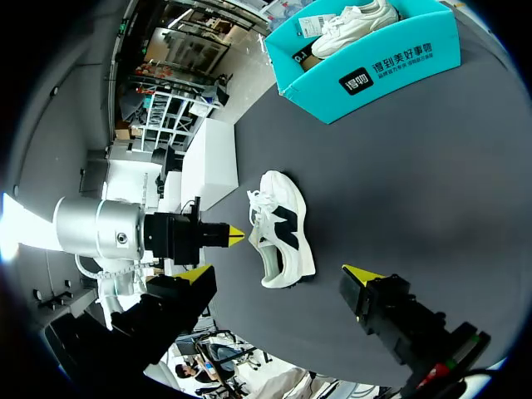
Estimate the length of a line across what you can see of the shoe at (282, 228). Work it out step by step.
Physical size ≈ 11.8 cm
Endpoints: (252, 233), (303, 225)
Size in the image = sqrt((303 - 252)^2 + (233 - 225)^2) = 52 px
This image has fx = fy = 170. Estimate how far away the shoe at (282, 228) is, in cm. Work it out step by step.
Distance = focal length * physical size / size in the image = 170 * 11.8 / 52 = 38.6 cm
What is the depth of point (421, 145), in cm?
22.2
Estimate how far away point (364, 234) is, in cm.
30.8
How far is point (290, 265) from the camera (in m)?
0.351
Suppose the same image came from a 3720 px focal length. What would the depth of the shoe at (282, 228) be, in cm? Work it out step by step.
Distance = focal length * physical size / size in the image = 3720 * 11.8 / 52 = 844.2 cm
